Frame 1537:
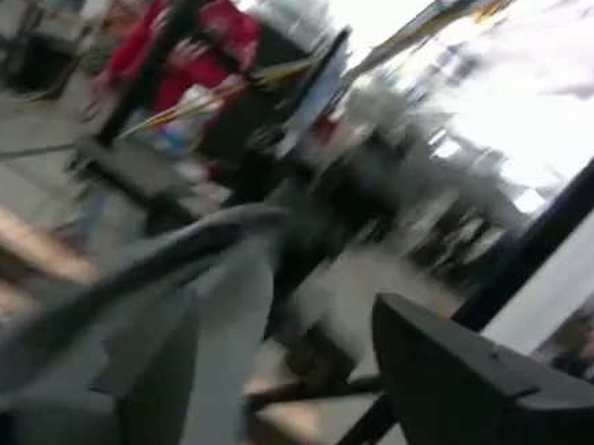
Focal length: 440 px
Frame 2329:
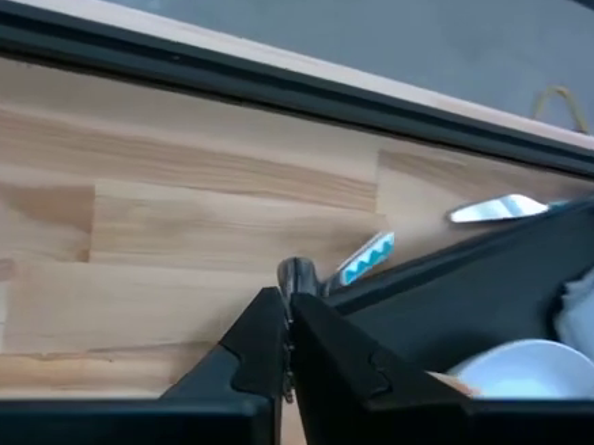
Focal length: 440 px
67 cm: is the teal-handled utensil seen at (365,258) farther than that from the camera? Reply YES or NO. NO
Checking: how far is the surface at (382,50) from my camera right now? about 159.4 cm
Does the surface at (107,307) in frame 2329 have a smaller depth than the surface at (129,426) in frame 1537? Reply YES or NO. NO
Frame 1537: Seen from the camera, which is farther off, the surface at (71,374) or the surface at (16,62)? the surface at (16,62)
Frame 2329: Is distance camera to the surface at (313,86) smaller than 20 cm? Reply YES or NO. NO
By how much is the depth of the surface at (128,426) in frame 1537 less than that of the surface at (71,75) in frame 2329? 16.7 cm
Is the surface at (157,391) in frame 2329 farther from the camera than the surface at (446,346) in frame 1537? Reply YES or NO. YES
